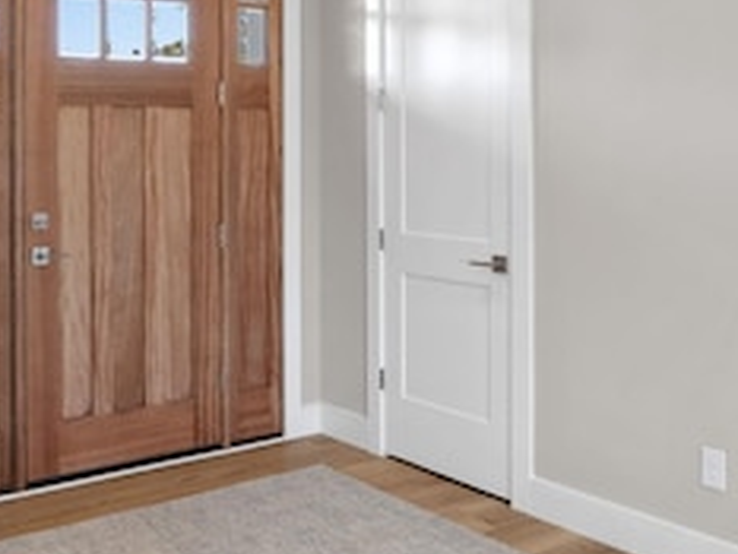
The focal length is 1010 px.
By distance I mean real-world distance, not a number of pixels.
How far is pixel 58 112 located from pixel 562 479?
2.32 metres

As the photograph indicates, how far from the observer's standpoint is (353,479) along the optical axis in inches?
163

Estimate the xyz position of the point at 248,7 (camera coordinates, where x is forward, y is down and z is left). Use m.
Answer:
(4.37, -1.20, 0.54)

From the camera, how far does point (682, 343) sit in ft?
10.8

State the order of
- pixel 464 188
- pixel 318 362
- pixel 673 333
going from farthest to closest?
pixel 318 362
pixel 464 188
pixel 673 333

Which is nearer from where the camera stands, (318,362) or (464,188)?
(464,188)

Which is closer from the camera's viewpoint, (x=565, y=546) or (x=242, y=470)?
(x=565, y=546)

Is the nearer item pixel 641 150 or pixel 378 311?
pixel 641 150

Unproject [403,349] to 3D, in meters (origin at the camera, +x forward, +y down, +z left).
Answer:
(4.33, 0.29, -0.13)

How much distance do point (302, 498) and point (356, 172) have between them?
56.1 inches

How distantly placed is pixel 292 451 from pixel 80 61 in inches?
75.4

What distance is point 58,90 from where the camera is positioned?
3.81m

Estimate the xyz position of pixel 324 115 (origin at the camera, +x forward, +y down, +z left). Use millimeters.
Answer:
(4603, -750, 213)

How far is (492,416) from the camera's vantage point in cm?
397

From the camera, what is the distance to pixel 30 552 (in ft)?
10.9

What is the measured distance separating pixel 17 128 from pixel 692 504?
2.69 meters

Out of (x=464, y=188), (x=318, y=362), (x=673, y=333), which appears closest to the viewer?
(x=673, y=333)

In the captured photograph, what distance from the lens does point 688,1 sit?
125 inches

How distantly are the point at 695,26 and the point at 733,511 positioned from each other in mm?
1472

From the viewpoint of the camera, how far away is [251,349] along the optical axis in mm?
4532

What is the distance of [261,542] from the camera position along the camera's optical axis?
137 inches

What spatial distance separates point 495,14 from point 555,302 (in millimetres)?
1085

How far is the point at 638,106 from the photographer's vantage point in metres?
3.33
